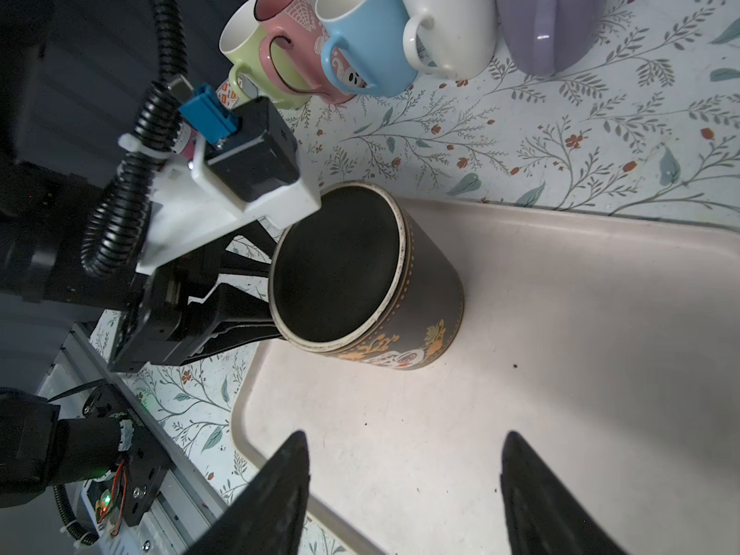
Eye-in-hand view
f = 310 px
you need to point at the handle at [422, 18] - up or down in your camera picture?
Up.

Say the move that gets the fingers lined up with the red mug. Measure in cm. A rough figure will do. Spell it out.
Left by twelve centimetres and up by sixteen centimetres.

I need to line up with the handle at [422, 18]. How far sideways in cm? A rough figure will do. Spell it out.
Right by two centimetres.

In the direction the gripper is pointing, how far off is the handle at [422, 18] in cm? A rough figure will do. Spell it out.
Twenty-six centimetres.

